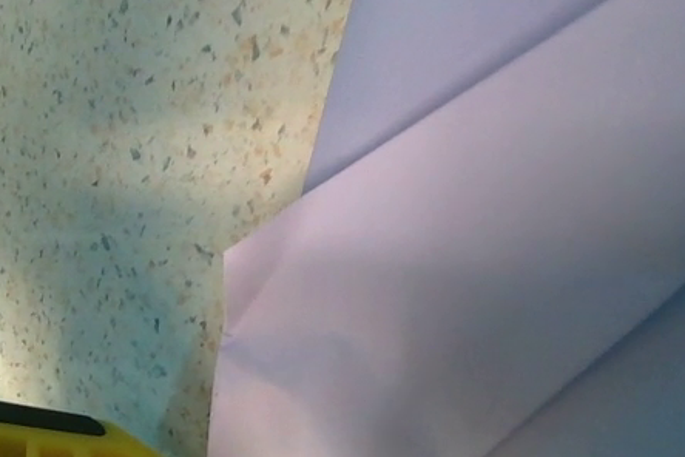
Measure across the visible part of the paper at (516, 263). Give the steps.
True size ≈ 4.5 cm
Endpoints: (417, 124), (588, 364)
Size in pixels = √((588 - 417)² + (364 - 124)²) = 295 px
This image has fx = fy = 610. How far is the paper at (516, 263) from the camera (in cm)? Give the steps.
Depth = focal length · true size / size in pixels = 610 · 4.5 / 295 = 9.3 cm
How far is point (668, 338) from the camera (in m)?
0.077
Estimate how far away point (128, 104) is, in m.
0.148
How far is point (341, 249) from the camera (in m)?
0.110
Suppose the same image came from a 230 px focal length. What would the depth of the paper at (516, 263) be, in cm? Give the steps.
Depth = focal length · true size / size in pixels = 230 · 4.5 / 295 = 3.5 cm
